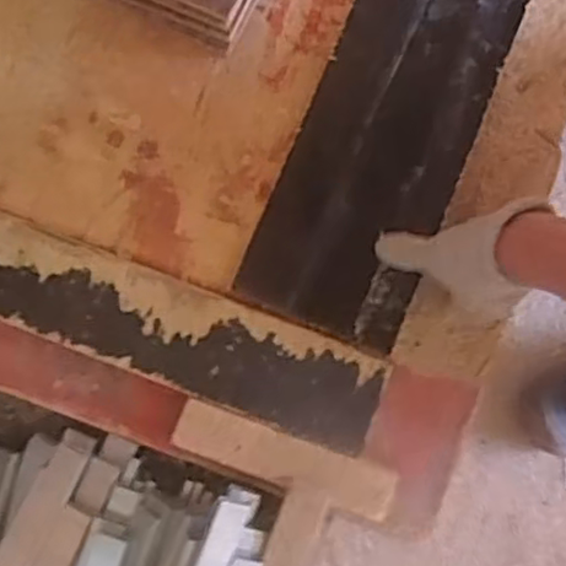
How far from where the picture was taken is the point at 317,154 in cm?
68.2

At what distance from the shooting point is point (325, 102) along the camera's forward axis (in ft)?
2.257

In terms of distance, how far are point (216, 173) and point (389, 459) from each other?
0.294 meters

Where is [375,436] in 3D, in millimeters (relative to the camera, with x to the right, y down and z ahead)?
(81, 130, 690)

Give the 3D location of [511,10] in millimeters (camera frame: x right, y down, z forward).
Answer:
(210, -250, 671)

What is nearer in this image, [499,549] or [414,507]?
[414,507]

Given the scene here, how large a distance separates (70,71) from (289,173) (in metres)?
0.229

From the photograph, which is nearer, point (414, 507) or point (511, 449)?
point (414, 507)

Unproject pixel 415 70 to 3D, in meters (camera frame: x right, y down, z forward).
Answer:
(0.121, -0.195, 0.681)

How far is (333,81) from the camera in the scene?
689 millimetres

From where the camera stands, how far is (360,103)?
68.5 cm

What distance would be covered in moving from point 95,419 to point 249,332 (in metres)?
0.157

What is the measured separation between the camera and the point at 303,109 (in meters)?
0.701

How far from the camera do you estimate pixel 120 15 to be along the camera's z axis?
697mm

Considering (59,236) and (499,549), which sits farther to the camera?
(499,549)

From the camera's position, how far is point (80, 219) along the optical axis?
702mm

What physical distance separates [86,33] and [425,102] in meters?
0.325

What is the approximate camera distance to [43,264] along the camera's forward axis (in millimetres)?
695

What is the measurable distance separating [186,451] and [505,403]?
0.793 m

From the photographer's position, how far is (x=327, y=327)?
686mm

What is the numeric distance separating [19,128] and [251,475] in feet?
1.230
